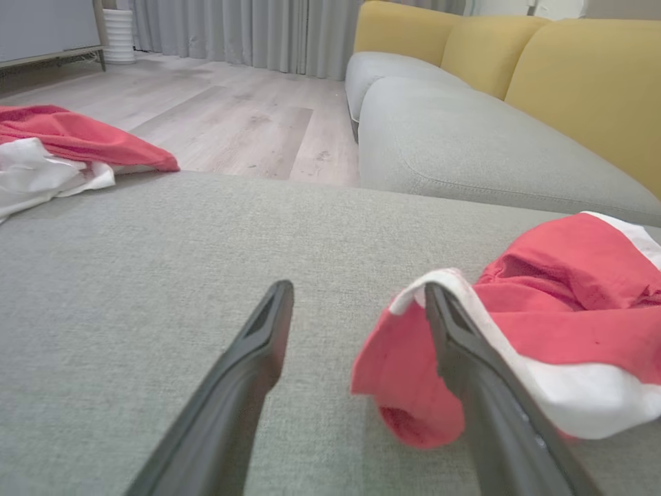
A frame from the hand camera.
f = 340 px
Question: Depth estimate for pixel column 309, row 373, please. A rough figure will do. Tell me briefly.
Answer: Somewhere near 17 centimeters.

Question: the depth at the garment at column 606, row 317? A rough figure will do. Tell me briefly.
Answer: 15 centimeters from the camera.

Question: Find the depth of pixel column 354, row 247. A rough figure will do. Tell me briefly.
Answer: About 26 centimeters.

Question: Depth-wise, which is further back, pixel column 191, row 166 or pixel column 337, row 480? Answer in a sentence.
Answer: I think pixel column 191, row 166.

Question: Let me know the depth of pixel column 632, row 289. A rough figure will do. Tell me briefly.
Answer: Approximately 20 centimeters.

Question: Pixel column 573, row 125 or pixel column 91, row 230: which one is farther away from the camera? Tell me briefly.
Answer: Farther: pixel column 573, row 125

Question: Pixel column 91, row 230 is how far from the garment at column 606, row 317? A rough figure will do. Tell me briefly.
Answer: roughly 34 centimeters

